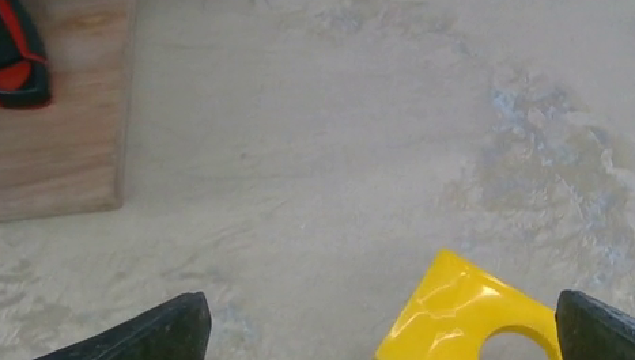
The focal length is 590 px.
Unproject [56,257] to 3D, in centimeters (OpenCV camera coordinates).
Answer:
(-11.4, 3.4, 27.7)

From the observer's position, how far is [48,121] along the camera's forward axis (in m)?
0.301

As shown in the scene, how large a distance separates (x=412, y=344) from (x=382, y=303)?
0.328ft

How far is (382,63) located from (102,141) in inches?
5.92

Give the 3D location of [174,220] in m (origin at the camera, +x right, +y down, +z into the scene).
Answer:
(-0.065, 0.019, 0.284)

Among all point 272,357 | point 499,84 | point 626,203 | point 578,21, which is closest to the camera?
point 272,357

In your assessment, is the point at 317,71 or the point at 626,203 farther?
the point at 317,71

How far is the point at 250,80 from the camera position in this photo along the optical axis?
1.070ft

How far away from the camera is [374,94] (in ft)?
1.045

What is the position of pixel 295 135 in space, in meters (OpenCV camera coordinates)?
(-0.010, -0.023, 0.307)

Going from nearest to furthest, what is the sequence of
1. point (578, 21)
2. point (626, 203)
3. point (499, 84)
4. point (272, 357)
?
point (272, 357) < point (626, 203) < point (499, 84) < point (578, 21)

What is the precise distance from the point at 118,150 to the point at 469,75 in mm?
187

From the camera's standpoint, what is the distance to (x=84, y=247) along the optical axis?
279 millimetres

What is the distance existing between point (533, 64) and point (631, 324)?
24.6cm

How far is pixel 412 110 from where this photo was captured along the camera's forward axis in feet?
1.022

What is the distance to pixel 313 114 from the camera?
31.3 centimetres

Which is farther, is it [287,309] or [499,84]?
[499,84]

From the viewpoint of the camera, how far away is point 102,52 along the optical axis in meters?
0.323

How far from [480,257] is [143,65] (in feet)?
0.681

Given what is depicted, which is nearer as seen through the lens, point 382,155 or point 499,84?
point 382,155

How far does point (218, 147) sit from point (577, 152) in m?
0.184

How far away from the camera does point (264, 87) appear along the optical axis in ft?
1.062

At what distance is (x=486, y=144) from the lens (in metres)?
0.298
